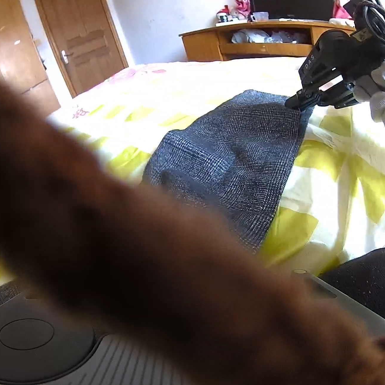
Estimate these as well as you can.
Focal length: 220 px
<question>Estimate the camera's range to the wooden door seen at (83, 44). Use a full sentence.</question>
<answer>Seen from the camera, the wooden door seen at (83, 44) lies at a depth of 215.4 cm.</answer>
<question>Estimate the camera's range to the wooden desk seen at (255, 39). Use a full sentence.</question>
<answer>Seen from the camera, the wooden desk seen at (255, 39) lies at a depth of 101.7 cm.</answer>
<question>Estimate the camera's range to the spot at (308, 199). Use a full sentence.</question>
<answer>Seen from the camera, the spot at (308, 199) lies at a depth of 17.4 cm.</answer>
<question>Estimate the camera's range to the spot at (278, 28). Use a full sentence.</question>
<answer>Seen from the camera, the spot at (278, 28) lies at a depth of 94.3 cm.</answer>
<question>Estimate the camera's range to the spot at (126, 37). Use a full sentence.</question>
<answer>Seen from the camera, the spot at (126, 37) lies at a depth of 246.0 cm.</answer>
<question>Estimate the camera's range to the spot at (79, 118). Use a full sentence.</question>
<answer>Seen from the camera, the spot at (79, 118) lies at a depth of 55.7 cm.</answer>
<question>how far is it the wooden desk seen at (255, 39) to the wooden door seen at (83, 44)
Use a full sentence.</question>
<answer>The direct distance between the wooden desk seen at (255, 39) and the wooden door seen at (83, 44) works out to 233.1 cm.</answer>
